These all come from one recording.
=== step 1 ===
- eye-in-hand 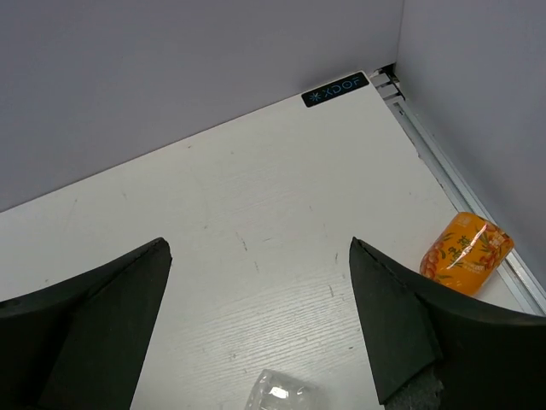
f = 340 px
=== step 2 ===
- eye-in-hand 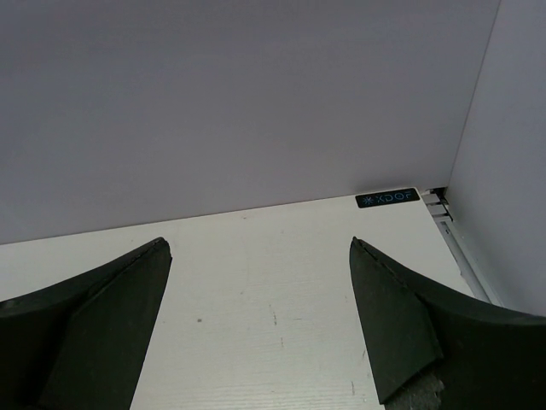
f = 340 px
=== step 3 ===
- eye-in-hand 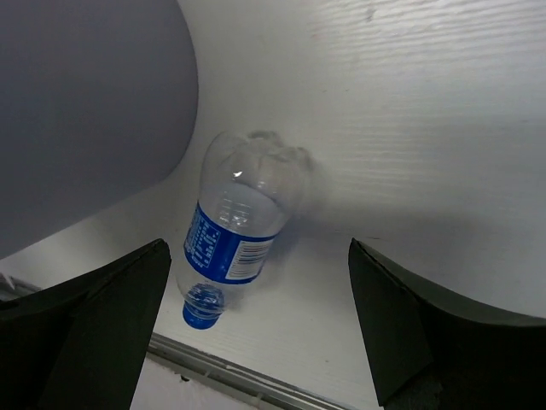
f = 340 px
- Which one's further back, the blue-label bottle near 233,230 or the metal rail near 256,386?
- The metal rail
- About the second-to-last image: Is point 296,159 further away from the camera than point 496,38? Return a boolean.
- True
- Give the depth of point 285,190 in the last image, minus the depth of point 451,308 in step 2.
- 125mm
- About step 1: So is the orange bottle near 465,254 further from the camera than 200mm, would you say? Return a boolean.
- True
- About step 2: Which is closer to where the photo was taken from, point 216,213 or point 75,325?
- Point 75,325
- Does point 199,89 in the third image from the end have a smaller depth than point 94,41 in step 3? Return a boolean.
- False
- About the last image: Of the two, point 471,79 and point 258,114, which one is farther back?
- Point 258,114
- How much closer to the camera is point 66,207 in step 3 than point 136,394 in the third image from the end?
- 233mm
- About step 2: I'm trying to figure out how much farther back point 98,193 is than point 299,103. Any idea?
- 100mm
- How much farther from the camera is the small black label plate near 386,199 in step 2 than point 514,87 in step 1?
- 262mm
